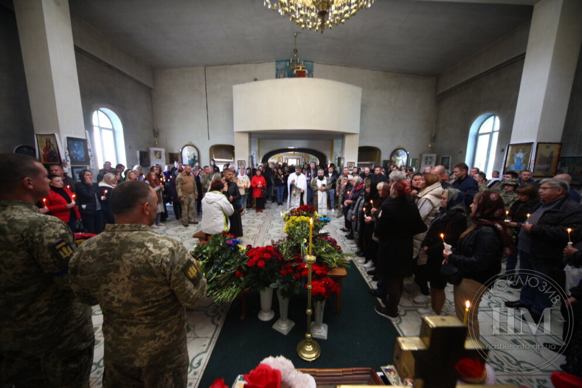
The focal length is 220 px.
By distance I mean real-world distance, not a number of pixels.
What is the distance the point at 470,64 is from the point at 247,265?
1395 centimetres

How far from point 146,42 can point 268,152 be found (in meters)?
8.06

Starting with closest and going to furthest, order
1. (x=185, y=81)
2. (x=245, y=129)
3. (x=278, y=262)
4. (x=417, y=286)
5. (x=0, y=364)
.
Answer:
(x=0, y=364) < (x=278, y=262) < (x=417, y=286) < (x=245, y=129) < (x=185, y=81)

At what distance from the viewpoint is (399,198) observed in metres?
2.47

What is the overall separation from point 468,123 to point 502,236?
462 inches

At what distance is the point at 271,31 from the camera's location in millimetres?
9266

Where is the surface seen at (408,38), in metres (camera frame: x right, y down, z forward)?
(5.10, -6.71, 9.35)

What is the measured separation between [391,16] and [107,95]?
11.9 meters

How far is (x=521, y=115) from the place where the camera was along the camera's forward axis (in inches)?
245

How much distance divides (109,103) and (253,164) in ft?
22.0

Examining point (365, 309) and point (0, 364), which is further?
point (365, 309)

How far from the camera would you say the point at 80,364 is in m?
1.51

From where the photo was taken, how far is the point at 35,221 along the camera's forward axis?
1.28 meters

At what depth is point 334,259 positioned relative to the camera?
2.81m

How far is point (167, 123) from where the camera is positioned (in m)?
12.4

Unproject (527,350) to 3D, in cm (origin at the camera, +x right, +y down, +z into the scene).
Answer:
(253, 167, 231)

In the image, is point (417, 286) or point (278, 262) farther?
point (417, 286)

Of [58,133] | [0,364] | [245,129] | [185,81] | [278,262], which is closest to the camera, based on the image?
[0,364]

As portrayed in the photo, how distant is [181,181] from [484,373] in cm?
671

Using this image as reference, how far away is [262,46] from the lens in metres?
10.4

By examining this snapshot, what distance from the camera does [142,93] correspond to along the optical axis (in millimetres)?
11477

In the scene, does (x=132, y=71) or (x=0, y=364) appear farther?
(x=132, y=71)

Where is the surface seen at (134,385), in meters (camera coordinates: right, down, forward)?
(-0.95, 1.16, 1.30)
